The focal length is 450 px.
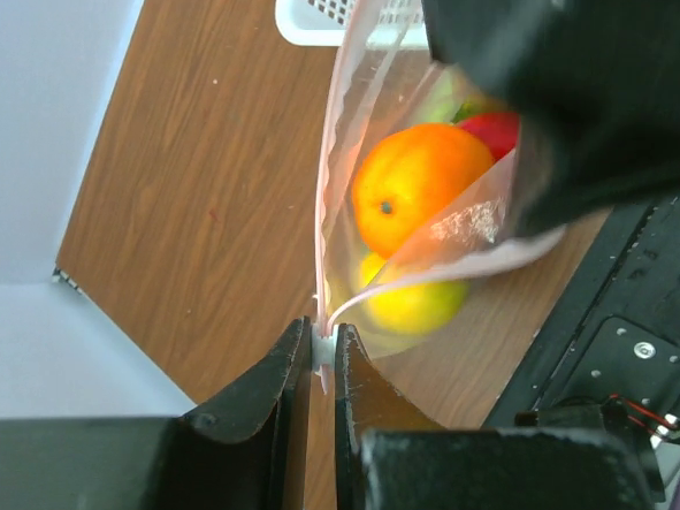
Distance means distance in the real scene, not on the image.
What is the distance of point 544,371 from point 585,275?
9.1cm

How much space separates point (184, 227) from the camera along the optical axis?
62.0cm

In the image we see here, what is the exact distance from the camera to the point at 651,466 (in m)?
0.248

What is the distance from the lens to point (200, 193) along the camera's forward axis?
606 millimetres

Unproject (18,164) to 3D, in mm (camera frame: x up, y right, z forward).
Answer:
(135, -477, 669)

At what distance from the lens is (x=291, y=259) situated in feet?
1.740

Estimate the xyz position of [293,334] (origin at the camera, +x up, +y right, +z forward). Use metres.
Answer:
(-0.022, -0.013, 0.126)

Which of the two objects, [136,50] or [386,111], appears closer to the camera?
[386,111]

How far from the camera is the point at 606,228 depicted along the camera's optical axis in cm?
37.3

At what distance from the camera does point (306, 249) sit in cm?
52.2

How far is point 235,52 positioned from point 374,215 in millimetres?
469

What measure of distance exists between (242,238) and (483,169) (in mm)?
405

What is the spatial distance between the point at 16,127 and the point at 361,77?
2.205 feet

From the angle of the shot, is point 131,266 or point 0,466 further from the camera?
point 131,266

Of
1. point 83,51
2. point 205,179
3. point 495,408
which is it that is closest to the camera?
point 495,408

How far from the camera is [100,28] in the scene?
2.189ft

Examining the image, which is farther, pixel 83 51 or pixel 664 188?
pixel 83 51

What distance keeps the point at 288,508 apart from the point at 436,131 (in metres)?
0.186

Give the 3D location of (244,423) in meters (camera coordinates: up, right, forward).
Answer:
(-0.026, -0.015, 0.070)

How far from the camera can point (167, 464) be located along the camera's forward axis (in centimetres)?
3.2

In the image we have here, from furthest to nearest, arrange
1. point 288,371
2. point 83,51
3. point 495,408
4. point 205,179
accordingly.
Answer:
point 83,51, point 205,179, point 495,408, point 288,371

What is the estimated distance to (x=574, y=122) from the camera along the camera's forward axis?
0.266 feet

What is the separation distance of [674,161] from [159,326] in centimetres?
64.5
